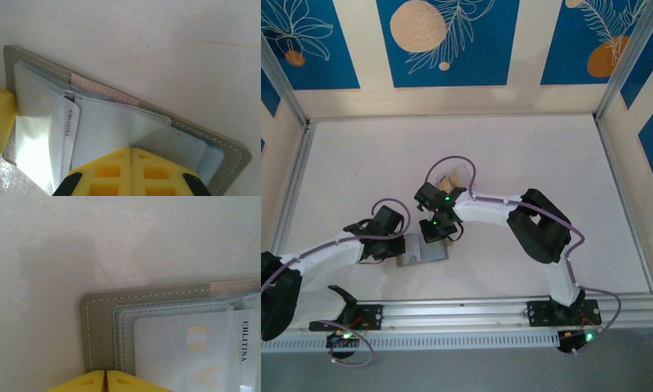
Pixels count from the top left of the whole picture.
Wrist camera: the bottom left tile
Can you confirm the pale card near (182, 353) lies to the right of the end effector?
Yep
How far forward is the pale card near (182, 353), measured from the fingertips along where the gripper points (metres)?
0.006
